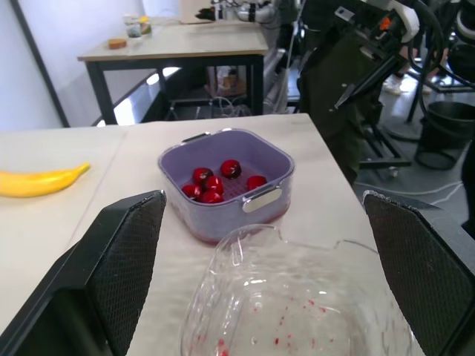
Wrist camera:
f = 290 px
Suppose the robot spins its wrist half a turn around the camera's viewing axis. Would the banana then appear left or right of the purple plastic colander?
Answer:
Right
If my eyes are on the banana and I'm where the camera is, should I glance right or left to spot the purple plastic colander?
Answer:
Right
